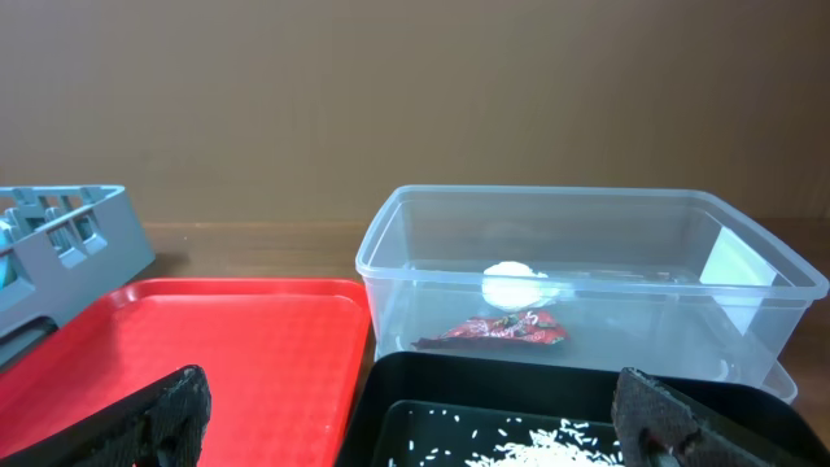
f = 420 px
For the fingertips to be even with the black tray at (431,380), the arm must advance 16.6 cm.
The left/right gap between the gripper fingers and the black tray at (431,380) measures 1.4 cm right.
